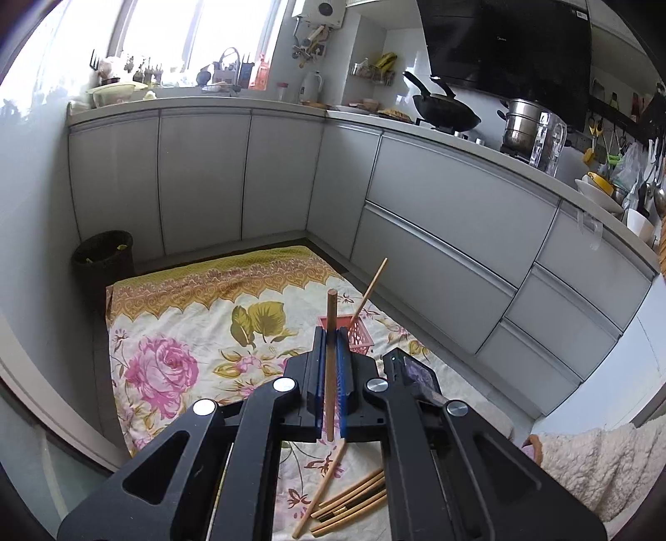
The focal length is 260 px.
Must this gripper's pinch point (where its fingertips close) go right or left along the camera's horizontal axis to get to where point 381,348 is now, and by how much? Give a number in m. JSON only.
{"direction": "right", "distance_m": 0.104}

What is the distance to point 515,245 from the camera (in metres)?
0.655

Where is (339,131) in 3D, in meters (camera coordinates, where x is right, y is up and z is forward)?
(0.028, 0.674, 1.103)

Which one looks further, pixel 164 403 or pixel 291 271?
pixel 291 271

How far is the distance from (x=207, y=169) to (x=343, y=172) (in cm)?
62.2

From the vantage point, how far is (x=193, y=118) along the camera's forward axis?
764mm

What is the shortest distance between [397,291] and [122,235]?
3.794 ft

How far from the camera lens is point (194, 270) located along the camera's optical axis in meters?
0.589

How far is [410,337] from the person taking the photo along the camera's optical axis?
0.562 meters

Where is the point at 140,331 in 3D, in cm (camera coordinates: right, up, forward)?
(-38.6, -11.8, 39.9)

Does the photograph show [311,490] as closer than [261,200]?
Yes

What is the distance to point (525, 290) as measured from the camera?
2.143 feet

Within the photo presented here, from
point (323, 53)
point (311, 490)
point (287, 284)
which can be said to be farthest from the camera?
point (323, 53)

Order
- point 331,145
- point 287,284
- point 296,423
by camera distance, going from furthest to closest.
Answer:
point 331,145 → point 287,284 → point 296,423

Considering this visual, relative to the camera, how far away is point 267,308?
555mm

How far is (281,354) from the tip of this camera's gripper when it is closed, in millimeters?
369

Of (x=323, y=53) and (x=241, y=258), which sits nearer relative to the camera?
(x=241, y=258)

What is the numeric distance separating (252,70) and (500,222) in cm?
160.7

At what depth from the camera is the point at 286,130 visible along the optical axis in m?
1.059

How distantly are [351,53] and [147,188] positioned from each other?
4.633 feet

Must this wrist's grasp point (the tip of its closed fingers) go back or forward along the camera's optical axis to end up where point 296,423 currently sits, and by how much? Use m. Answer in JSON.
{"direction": "back", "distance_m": 0.068}

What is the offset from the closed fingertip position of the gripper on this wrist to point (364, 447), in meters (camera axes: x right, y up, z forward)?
(0.049, -0.238, 0.199)

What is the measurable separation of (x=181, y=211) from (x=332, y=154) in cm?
76.2

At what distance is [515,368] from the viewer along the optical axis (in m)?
0.704

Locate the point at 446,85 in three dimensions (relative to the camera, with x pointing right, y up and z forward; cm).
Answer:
(50.7, 83.4, 84.2)

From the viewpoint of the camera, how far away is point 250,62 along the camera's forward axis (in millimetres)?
1145

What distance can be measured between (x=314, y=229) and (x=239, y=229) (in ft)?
1.398
